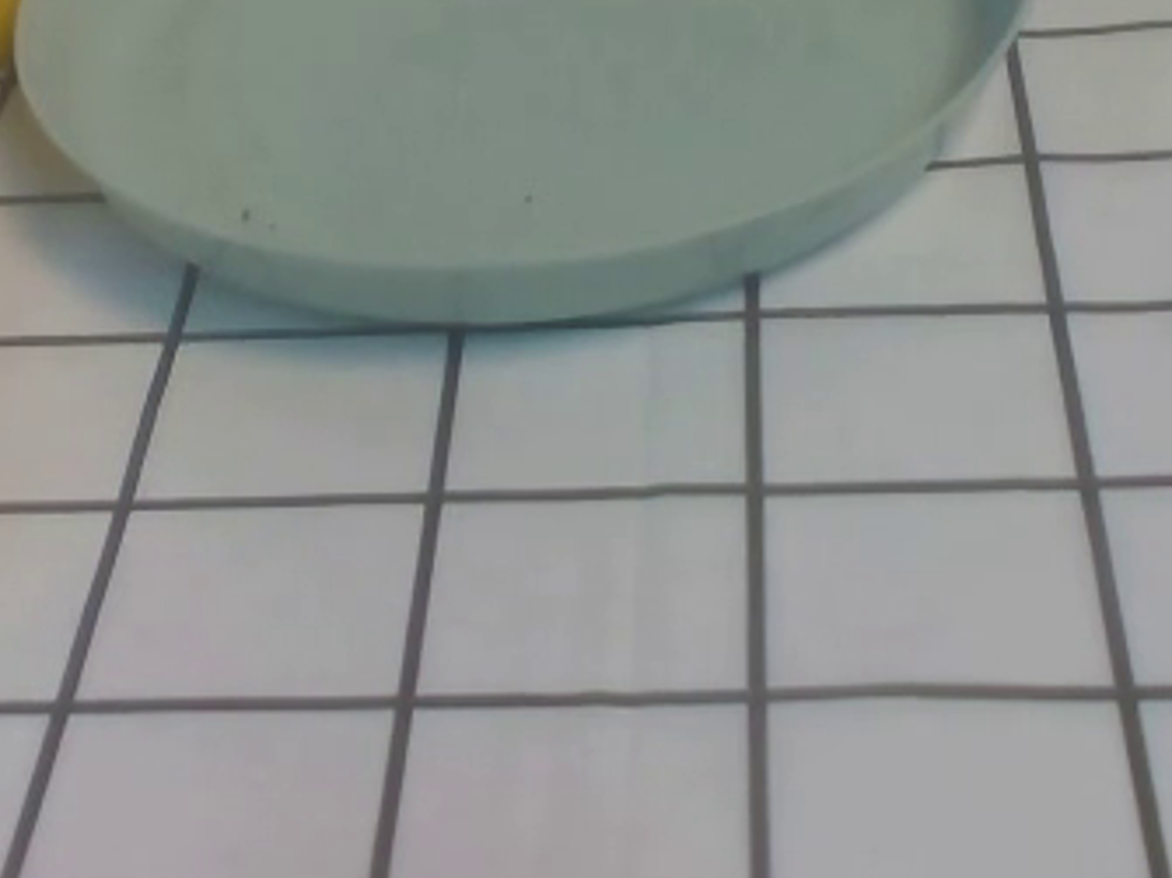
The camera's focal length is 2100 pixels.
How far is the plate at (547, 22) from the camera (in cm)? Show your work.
Actual size ≈ 18.1 cm
Edge pixels: (18, 51), (1024, 1)
Size in pixels = √((1024 − 18)² + (51 − 1)²) = 1007 px
Depth = focal length × actual size / size in pixels = 2100 × 18.1 / 1007 = 37.7 cm
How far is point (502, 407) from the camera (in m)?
0.332
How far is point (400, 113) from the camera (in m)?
0.387
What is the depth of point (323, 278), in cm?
33.6
